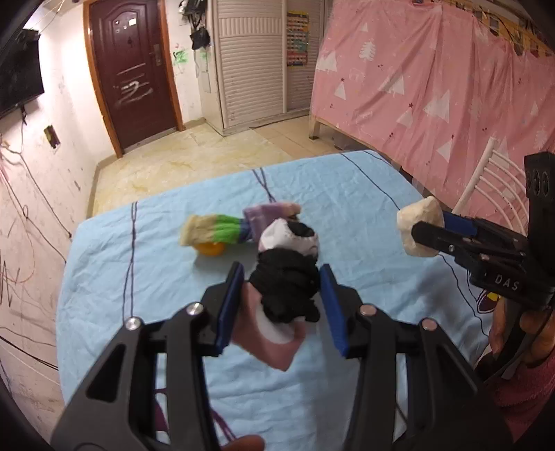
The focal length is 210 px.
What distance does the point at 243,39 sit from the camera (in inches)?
54.81

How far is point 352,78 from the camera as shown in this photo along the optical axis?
1300 mm

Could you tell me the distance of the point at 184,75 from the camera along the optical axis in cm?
177.8

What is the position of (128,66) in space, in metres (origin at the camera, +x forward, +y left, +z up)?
(1.334, 1.562, 1.568)

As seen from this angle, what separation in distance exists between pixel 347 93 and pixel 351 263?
5.323 feet

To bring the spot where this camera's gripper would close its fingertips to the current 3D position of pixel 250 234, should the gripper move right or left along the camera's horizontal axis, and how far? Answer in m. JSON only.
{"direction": "left", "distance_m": 0.030}

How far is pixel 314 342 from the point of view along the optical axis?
6.41 inches

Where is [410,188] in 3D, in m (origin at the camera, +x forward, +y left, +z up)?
(0.312, -0.219, 0.053)

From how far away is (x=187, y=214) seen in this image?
0.265 metres

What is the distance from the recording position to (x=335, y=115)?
5.201ft

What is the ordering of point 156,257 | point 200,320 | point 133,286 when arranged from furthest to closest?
point 156,257
point 133,286
point 200,320

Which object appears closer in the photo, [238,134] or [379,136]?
[379,136]

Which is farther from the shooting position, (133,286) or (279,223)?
(133,286)

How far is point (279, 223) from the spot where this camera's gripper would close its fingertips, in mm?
33

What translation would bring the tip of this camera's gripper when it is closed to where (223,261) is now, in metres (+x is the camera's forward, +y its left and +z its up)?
(0.090, 0.061, -0.010)

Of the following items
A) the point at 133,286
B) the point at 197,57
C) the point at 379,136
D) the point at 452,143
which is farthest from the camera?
the point at 197,57

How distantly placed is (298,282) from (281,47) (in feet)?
7.676

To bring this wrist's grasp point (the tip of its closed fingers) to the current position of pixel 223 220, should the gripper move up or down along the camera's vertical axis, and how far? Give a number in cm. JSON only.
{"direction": "up", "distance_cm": 3.4}

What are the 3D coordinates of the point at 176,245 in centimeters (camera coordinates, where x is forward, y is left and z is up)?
(23.2, 12.4, -3.1)

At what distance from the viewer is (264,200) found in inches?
11.16

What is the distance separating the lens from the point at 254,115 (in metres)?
2.053

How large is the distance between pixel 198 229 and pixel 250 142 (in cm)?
187.4

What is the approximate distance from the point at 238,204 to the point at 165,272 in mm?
127

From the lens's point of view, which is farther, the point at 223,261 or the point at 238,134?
the point at 238,134

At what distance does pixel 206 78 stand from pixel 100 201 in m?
1.539

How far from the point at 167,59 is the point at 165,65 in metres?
0.071

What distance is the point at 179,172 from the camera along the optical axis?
1619mm
